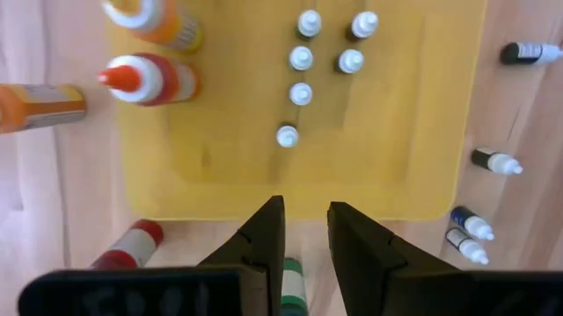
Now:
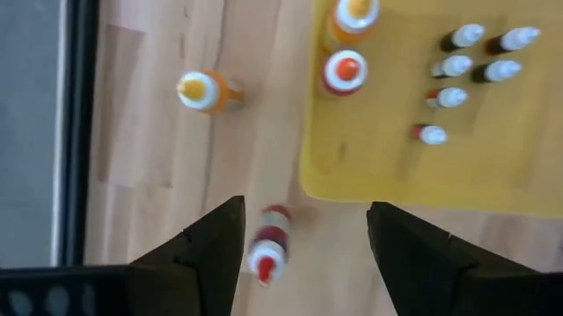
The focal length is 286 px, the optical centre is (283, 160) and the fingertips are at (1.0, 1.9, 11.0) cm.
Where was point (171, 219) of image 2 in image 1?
[30, 243]
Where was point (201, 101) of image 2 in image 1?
out of view
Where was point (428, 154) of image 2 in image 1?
[298, 155]
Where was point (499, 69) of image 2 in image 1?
[346, 61]
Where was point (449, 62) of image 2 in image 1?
[292, 56]
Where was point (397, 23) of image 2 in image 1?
[242, 14]
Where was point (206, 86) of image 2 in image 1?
out of view
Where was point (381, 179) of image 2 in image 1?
[254, 184]
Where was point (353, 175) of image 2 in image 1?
[223, 183]
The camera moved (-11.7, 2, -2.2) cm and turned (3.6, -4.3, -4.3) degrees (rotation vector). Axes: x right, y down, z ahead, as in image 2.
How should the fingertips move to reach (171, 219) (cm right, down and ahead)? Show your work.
Same point in image 1: (30, 243)
Lens distortion: small
Without the rotation = (30, 243) rotated by (-3.6, 4.3, 4.3) degrees = (56, 239)
Shift in x = 56 - 171 = -115 px
Pixels from centre = 56 - 283 = -227 px
Depth = (focal length × move right - pixels from centre × move ahead) / shift = (286 × (-11.7) - (-227) × (-2.2)) / (-115) = (-3346.2 - 499.4) / (-115) = -3845.6 / (-115) = 33.4 cm
Right of the camera ≈ -13.3 cm
Down from the camera ≈ 6.9 cm
From the fingertips = (right, down, depth) - fingertips = (-13.3, 6.9, 33.4) - (1.0, 1.9, 11.0) = (-14.3, 5.0, 22.4) cm
If I closed now, would that point be between the fingertips? no
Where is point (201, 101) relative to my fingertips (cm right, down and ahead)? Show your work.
Same point in image 1: out of view, so can't triangulate
Depth by eye ≈ 20.7 cm
Right of the camera = (x - centre x) × depth / focal length = (201 - 283) × 20.7 / 286 = -5.9 cm
Down from the camera = (y - centre y) × depth / focal length = (101 - 160) × 20.7 / 286 = -4.3 cm
From the fingertips = (right, down, depth) - fingertips = (-5.9, -4.3, 20.7) - (1.0, 1.9, 11.0) = (-6.9, -6.2, 9.7) cm
If I closed now, would that point be between the fingertips? no
